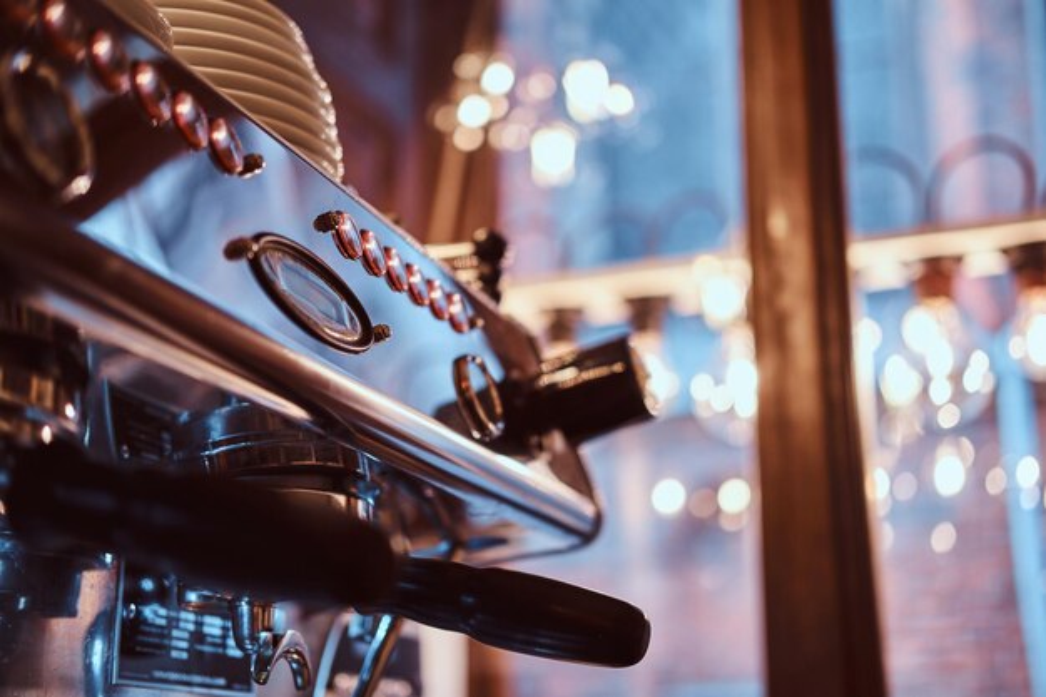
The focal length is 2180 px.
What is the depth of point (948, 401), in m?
2.131
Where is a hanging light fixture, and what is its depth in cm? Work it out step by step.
Pixel: (936, 360)
Opposite edges: (933, 428), (941, 259)
Apparent size = √((941 − 933)² + (428 − 259)²) = 169 px
True size ≈ 16.3 cm
Distance = focal length × true size ÷ apparent size = 2180 × 16.3 ÷ 169 = 210.3 cm
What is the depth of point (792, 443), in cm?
165.8
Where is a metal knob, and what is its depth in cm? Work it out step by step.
Pixel: (589, 391)
Opposite edges: (517, 408), (649, 378)
Apparent size = √((649 − 517)² + (408 − 378)²) = 135 px
True size ≈ 6.3 cm
Distance = focal length × true size ÷ apparent size = 2180 × 6.3 ÷ 135 = 101.7 cm
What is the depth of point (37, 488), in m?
0.695
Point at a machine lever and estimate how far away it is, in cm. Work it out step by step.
Pixel: (520, 612)
Opposite edges: (360, 609), (647, 639)
Apparent size = √((647 − 360)² + (639 − 609)²) = 289 px
True size ≈ 11.0 cm
Distance = focal length × true size ÷ apparent size = 2180 × 11.0 ÷ 289 = 83.0 cm
